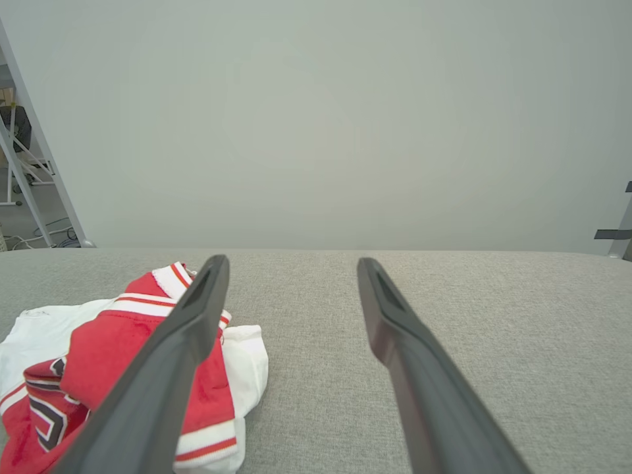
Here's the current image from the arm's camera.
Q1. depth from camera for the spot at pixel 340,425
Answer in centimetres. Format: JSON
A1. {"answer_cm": 22}

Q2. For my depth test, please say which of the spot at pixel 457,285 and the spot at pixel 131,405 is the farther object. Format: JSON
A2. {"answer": "spot at pixel 457,285"}

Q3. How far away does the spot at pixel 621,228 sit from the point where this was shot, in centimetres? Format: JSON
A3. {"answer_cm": 63}

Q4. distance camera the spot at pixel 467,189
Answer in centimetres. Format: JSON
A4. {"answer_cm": 62}

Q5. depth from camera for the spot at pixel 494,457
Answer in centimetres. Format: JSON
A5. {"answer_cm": 6}

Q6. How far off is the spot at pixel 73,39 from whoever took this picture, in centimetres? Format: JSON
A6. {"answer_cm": 55}

